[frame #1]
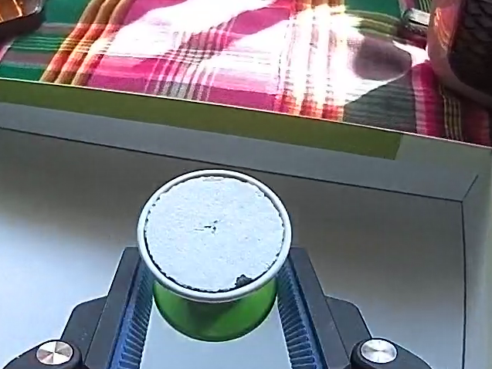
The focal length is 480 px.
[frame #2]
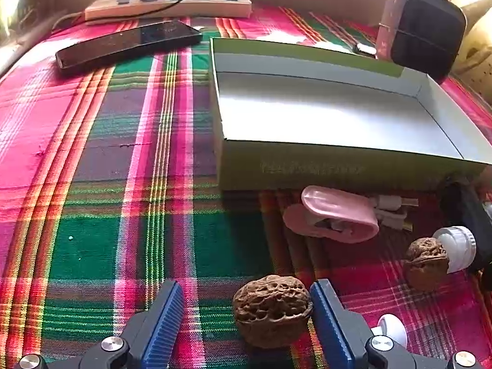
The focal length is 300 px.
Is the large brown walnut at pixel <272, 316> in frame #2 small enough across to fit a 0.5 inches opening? no
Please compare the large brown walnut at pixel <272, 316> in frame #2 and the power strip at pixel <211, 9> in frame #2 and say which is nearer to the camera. Looking at the large brown walnut at pixel <272, 316> in frame #2 and the power strip at pixel <211, 9> in frame #2, the camera sits closer to the large brown walnut.
